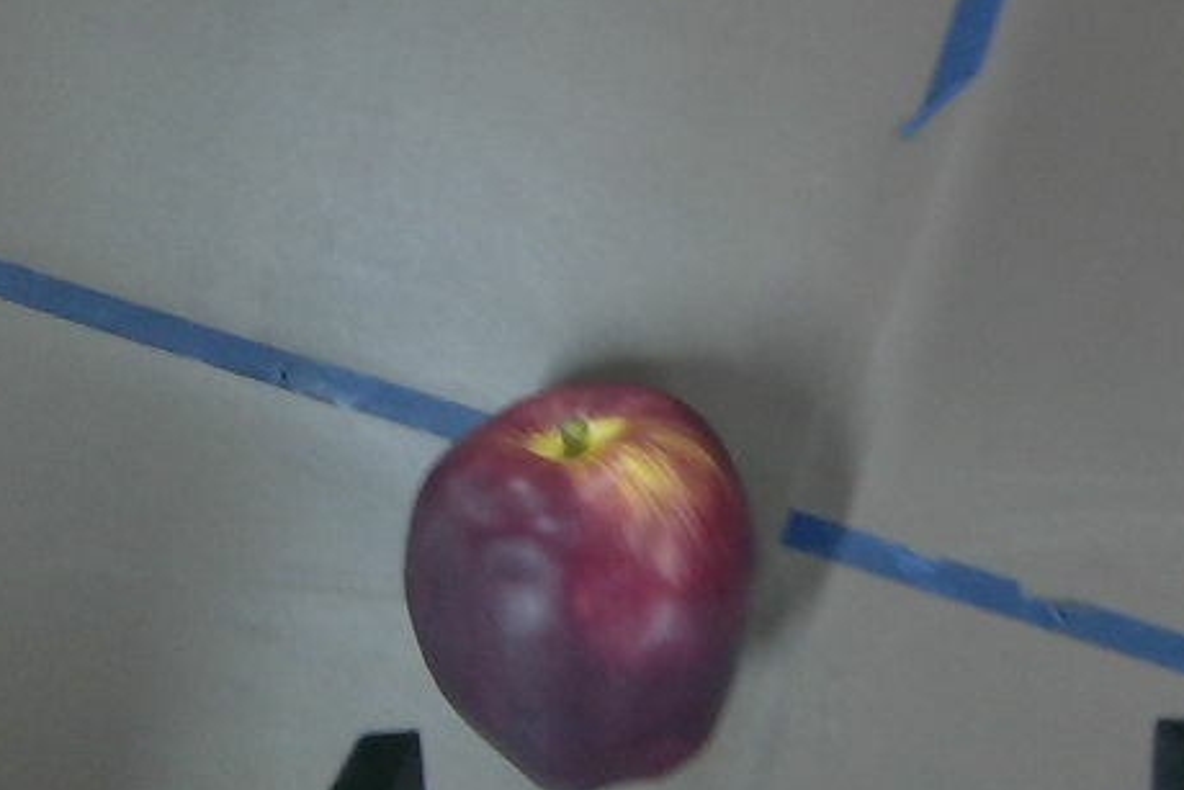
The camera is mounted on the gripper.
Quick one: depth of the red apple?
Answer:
approximately 9.5 inches
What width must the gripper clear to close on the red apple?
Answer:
approximately 2.9 inches
